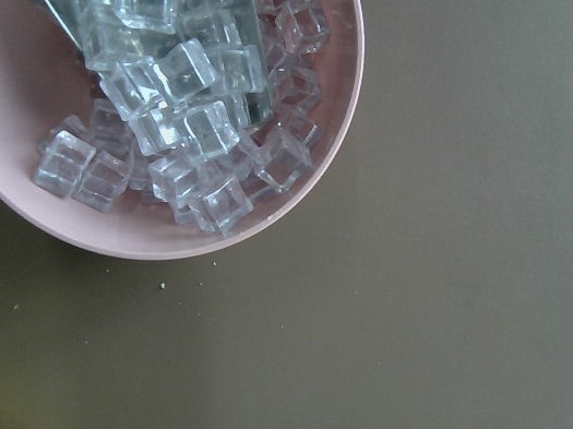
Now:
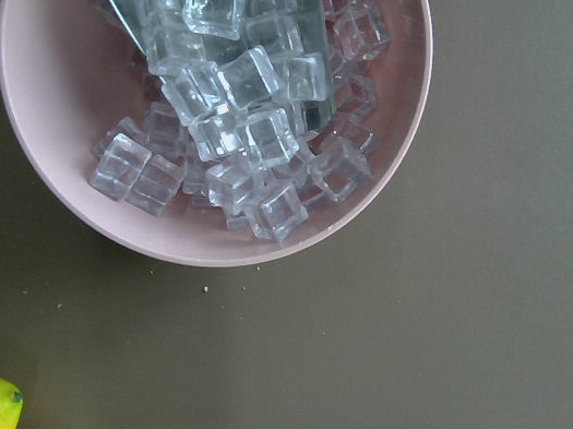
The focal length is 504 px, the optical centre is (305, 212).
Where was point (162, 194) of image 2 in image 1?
[108, 191]
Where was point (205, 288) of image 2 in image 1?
[162, 285]
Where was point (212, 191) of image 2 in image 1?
[156, 186]
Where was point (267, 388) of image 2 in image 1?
[228, 382]
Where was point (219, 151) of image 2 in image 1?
[160, 144]
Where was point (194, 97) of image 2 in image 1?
[131, 91]
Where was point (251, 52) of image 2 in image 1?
[184, 46]
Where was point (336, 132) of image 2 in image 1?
[280, 124]
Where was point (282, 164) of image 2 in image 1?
[221, 156]
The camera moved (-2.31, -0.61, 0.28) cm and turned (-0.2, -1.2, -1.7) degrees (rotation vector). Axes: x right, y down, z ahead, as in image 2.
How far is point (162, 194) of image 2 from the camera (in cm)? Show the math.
Same point in image 1: (108, 191)
Lens distortion: small
Without the rotation = (108, 191) rotated by (0.2, 1.2, 1.7) degrees = (121, 184)
Shift in x = 121 - 162 = -41 px
Pixels from centre = 121 - 305 = -184 px
Depth = (focal length × move right - pixels from centre × move ahead) / shift = (504 × (-2.31) - (-184) × 0.28) / (-41) = (-1164.24 - (-51.52)) / (-41) = -1112.72 / (-41) = 27.1 cm
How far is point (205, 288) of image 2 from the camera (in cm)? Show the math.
Same point in image 1: (162, 285)
Lens distortion: small
Without the rotation = (162, 285) rotated by (0.2, 1.2, 1.7) degrees = (171, 279)
Shift in x = 171 - 205 = -34 px
Pixels from centre = 171 - 305 = -134 px
Depth = (focal length × move right - pixels from centre × move ahead) / shift = (504 × (-2.31) - (-134) × 0.28) / (-34) = (-1164.24 - (-37.52)) / (-34) = -1126.72 / (-34) = 33.1 cm
